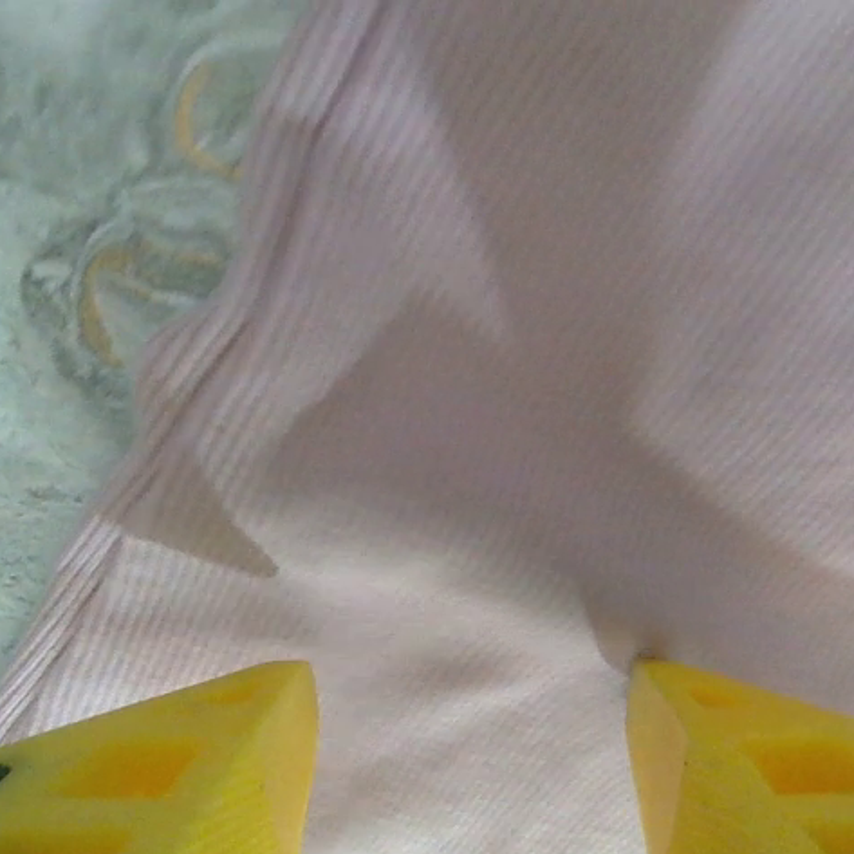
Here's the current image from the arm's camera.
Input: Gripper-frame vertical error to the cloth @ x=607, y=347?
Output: Move 4.5 centimetres up.
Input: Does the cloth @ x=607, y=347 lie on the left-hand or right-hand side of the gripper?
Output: It's right for the cloth @ x=607, y=347.
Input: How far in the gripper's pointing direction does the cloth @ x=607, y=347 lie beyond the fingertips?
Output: Approximately 1.1 centimetres.
